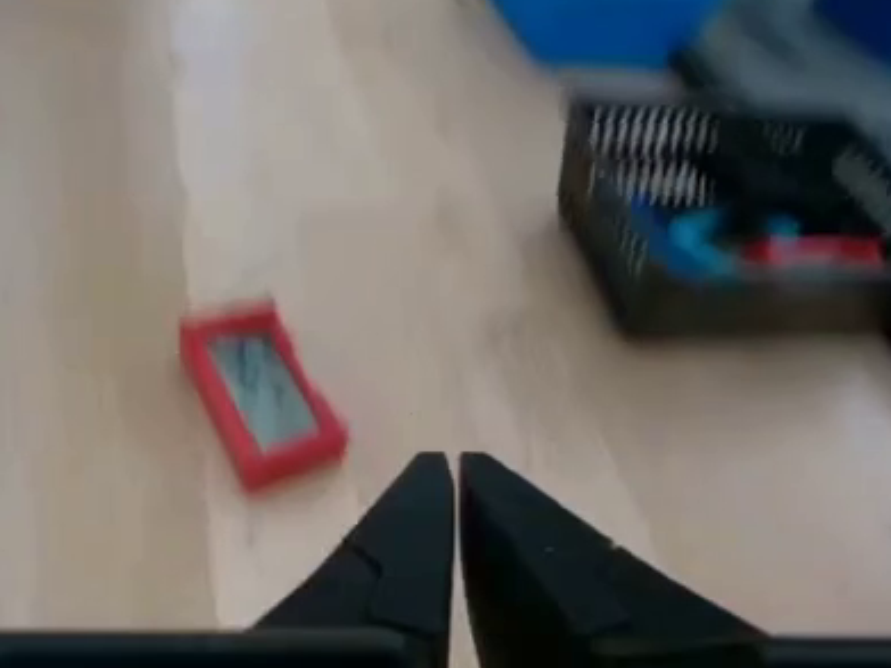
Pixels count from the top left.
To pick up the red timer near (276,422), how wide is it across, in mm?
~35mm
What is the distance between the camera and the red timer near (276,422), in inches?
~9.4in
